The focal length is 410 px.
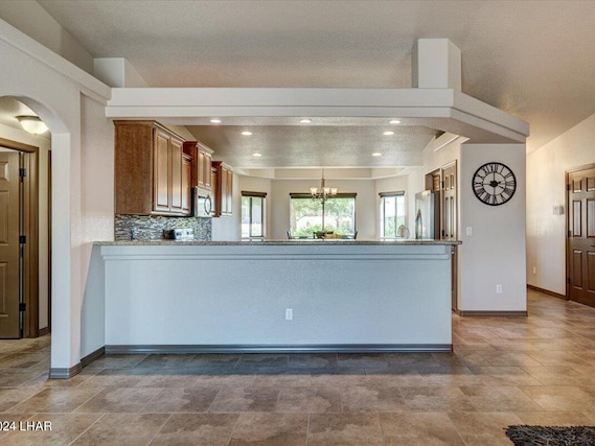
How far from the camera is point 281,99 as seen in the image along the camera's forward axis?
3.62 metres

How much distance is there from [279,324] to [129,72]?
2.82 metres

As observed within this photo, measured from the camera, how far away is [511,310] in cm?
529

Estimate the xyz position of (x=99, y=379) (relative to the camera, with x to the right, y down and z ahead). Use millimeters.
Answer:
(-1535, 1221, 3224)

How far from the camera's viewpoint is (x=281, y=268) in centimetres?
380

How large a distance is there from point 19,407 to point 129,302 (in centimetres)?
123

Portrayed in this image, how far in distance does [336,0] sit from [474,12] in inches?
45.9

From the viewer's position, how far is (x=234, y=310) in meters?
3.80

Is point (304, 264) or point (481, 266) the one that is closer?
point (304, 264)

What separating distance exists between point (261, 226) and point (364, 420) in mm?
8499

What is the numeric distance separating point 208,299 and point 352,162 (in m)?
5.08

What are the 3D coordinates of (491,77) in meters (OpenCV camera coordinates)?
(2.15, -1.60, 4.42)

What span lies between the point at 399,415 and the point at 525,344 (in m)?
2.22

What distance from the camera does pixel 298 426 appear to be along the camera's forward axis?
7.99 feet

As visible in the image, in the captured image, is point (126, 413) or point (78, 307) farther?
point (78, 307)

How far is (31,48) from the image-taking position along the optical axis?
282 centimetres

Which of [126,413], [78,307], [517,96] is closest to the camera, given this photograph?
[126,413]

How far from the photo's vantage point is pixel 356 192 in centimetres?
1108

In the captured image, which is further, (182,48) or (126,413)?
(182,48)

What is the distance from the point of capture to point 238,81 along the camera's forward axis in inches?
176

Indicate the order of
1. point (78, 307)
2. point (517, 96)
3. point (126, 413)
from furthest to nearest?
1. point (517, 96)
2. point (78, 307)
3. point (126, 413)

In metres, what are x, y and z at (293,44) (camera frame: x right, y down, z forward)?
(-0.03, -1.61, 3.67)

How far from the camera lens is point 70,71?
3249 mm
